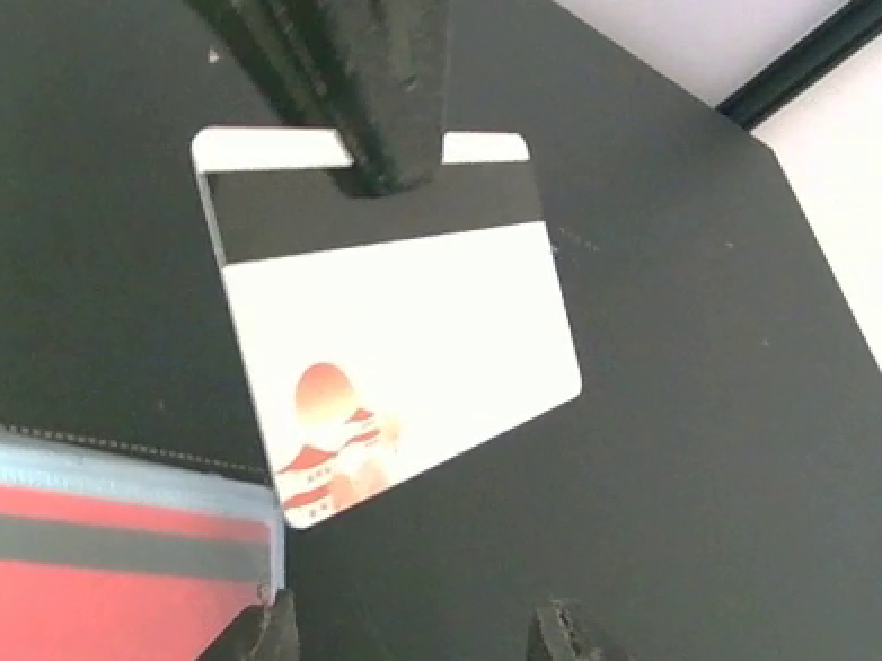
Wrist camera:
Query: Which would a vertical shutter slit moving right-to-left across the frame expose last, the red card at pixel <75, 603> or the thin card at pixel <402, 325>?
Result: the red card
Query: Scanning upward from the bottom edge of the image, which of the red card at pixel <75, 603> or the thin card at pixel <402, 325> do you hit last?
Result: the thin card
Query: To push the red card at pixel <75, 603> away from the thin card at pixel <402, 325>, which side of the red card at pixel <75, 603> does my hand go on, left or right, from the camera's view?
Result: right
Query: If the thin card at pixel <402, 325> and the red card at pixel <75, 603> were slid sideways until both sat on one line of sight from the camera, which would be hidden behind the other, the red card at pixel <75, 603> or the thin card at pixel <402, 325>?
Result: the red card
